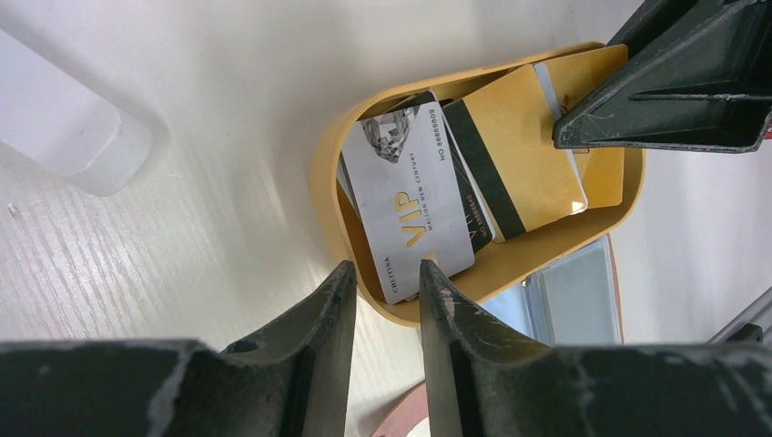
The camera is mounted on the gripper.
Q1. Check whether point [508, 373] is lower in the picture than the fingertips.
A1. yes

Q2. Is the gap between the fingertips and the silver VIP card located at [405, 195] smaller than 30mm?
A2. no

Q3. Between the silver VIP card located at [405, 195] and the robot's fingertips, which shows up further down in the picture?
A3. the robot's fingertips

